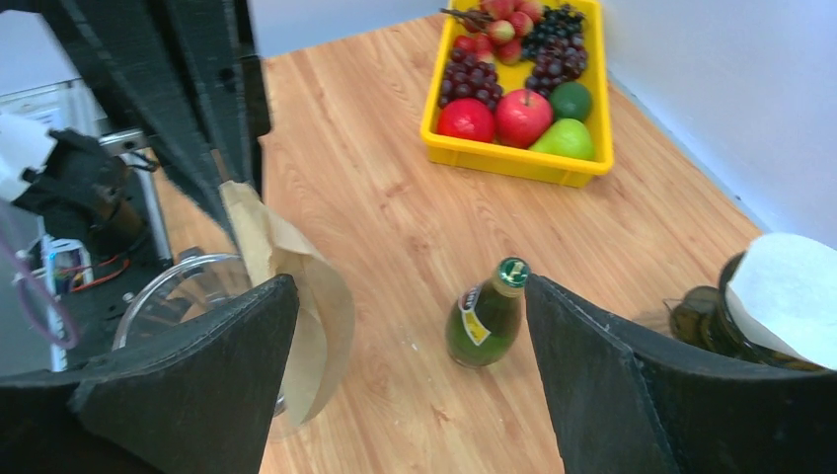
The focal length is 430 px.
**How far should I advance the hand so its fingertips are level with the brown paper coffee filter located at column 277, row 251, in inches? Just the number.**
0.3

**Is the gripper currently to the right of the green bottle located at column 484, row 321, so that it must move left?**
no

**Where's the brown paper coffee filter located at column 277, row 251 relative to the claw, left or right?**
left

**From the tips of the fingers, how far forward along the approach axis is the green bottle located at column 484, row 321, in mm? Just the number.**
90

